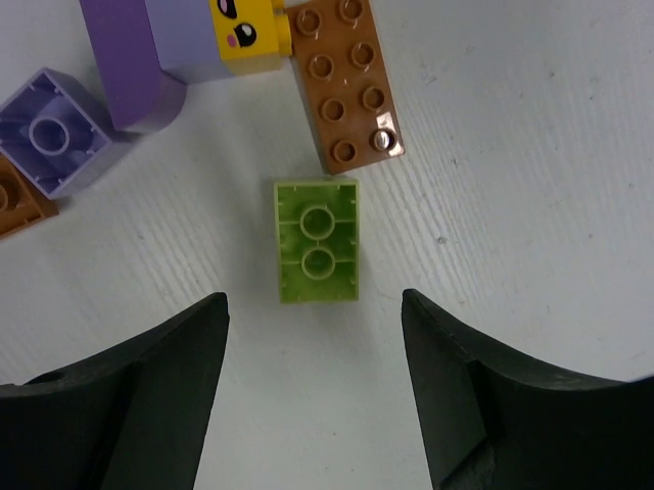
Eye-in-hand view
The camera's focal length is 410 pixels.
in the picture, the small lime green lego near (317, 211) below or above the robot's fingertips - Above.
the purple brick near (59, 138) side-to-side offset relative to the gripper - Left: 91 millimeters.
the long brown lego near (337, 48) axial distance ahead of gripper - 72 millimeters.
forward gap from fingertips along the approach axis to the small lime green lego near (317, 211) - 28 millimeters.
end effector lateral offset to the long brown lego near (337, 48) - Right: 9 millimeters.
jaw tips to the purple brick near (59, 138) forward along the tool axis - 41 millimeters.
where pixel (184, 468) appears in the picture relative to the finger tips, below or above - Below.
